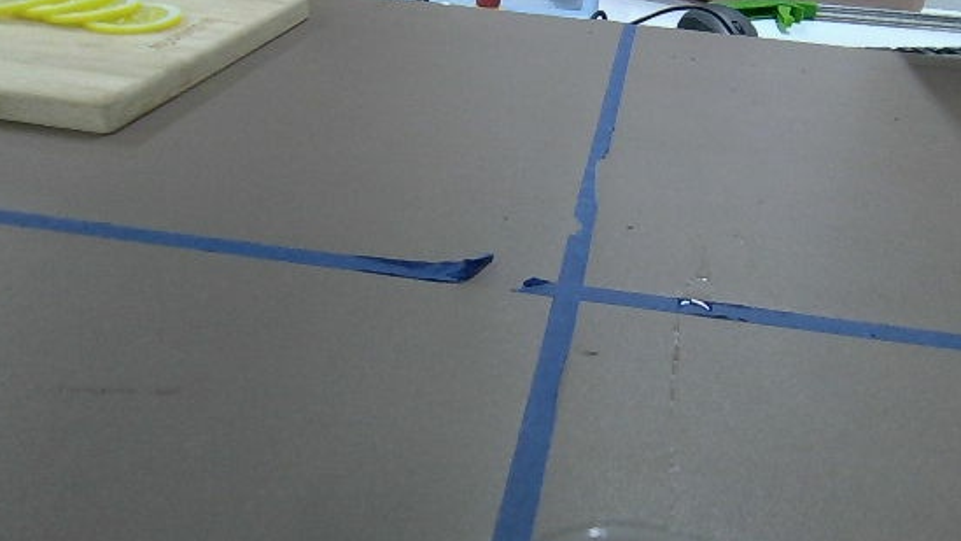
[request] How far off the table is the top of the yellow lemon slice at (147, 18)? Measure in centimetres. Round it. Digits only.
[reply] 2
